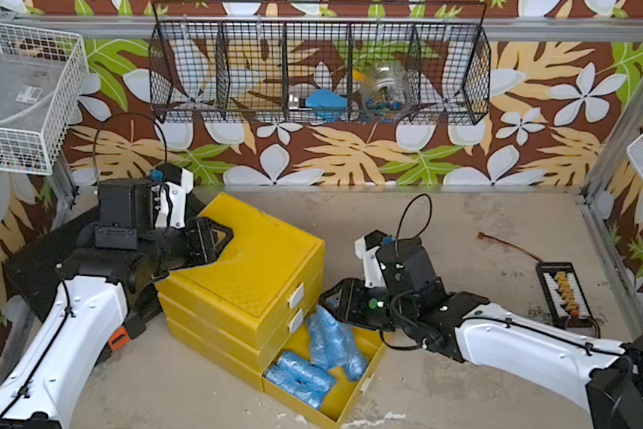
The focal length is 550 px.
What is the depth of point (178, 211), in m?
0.751
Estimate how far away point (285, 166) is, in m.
1.228
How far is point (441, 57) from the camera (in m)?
0.994
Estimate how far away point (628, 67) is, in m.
1.036
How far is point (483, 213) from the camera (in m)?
1.196
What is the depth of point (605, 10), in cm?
95.1
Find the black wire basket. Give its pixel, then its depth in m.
(253, 60), 0.982 m
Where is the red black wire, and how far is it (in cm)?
(481, 235), 114.4 cm
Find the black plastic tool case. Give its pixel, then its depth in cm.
(73, 250), 62.6 cm
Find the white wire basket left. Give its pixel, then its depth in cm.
(0, 93), 87.1 cm
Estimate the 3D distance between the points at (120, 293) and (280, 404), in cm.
43.4
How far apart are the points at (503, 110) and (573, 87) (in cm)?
13.3
